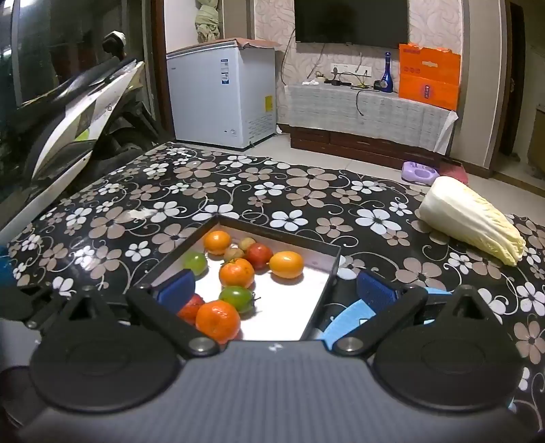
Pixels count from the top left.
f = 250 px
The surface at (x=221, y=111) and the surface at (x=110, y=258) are 173 centimetres apart.
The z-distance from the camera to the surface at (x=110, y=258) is 32 centimetres.
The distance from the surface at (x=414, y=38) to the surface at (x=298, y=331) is 210 centimetres.
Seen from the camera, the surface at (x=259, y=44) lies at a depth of 161 centimetres.
